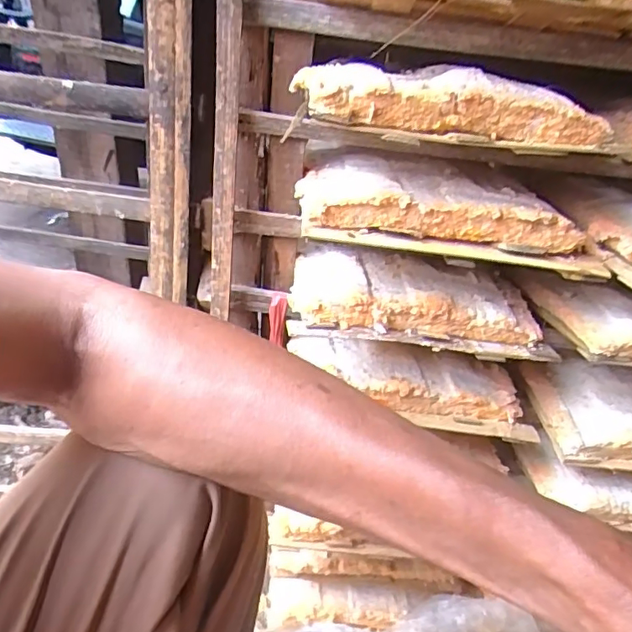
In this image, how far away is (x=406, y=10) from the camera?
1.321 feet

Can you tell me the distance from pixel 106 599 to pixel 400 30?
16.40 inches

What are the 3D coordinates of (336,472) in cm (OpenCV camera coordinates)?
(0.9, 6.8, 23.5)

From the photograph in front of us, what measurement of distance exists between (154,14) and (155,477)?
1.173 ft

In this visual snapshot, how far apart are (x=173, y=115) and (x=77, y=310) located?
0.869ft

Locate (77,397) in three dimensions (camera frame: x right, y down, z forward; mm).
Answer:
(-116, 39, 264)

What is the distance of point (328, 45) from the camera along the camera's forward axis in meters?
0.431

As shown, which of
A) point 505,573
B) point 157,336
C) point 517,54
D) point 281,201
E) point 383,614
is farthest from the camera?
point 383,614

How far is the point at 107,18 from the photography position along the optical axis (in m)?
0.945

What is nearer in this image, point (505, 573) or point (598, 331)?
point (505, 573)

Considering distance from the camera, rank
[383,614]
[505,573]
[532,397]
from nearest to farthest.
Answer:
[505,573]
[532,397]
[383,614]

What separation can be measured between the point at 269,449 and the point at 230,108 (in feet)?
0.989

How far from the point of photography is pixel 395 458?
0.229 metres

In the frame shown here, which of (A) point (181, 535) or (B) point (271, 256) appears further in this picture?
(B) point (271, 256)

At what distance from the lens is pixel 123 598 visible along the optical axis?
251 millimetres

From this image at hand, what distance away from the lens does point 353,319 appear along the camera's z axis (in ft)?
1.494

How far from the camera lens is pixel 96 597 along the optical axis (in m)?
0.252

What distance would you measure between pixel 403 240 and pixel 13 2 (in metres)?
1.695

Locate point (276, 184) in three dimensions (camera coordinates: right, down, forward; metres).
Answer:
(-0.036, -0.119, 0.491)

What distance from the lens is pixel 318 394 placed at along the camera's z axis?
0.811ft

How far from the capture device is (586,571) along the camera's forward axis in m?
0.204

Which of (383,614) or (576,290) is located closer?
(576,290)

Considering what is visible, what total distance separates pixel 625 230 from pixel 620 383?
18.9 cm
